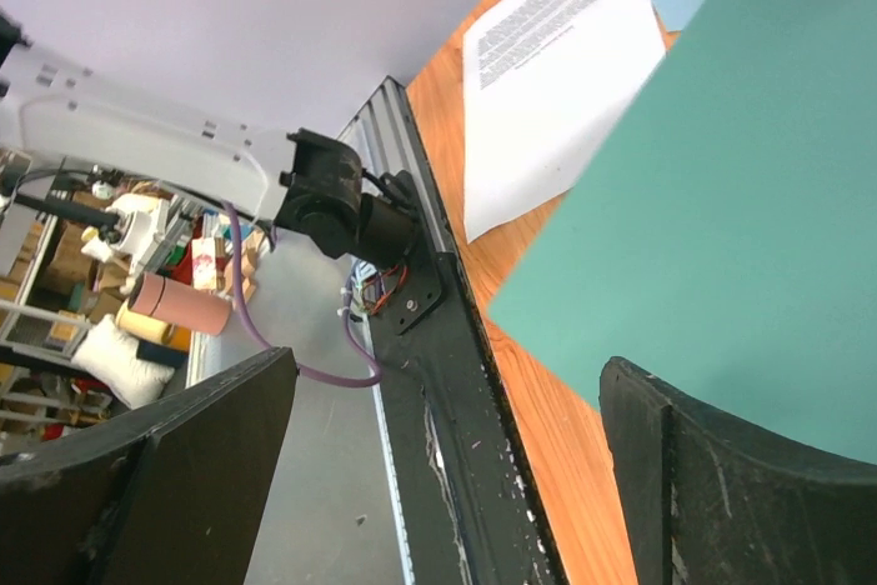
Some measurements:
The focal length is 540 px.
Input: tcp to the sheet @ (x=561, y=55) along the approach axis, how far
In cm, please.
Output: The sheet @ (x=561, y=55) is 40.0cm ahead.
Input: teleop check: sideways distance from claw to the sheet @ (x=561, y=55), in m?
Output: It comes to 0.092m right.
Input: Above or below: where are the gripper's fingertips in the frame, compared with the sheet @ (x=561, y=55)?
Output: In the frame, the gripper's fingertips are below the sheet @ (x=561, y=55).
